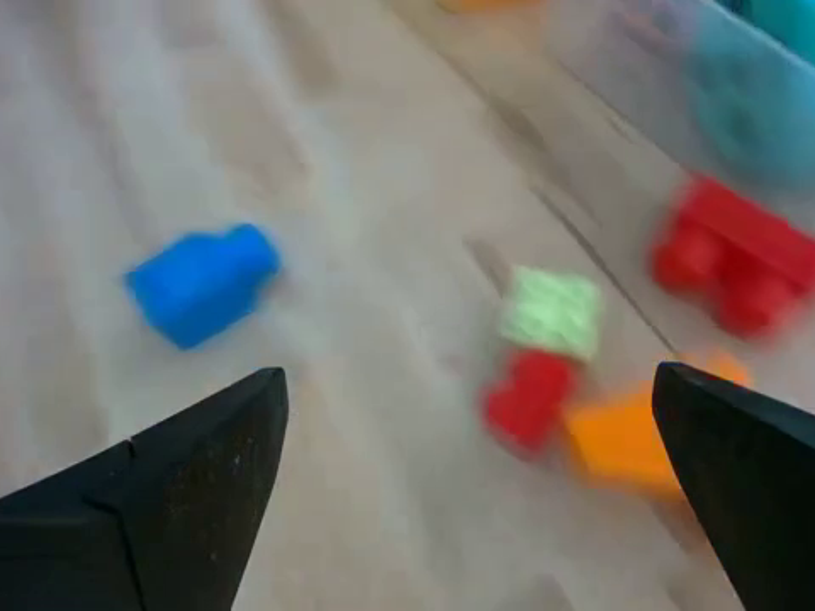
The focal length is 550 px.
Which direction, right or left, gets the blue block at (194, 285) over to the light-green block at (554, 304)?
Right.

Looking at this photo, which direction (right or left) should the gripper shift to avoid the larger red block at (734, 257)?
Left.

which direction should the gripper slide sideways so it gets closer to the yellow block at (617, 443)?
Right.

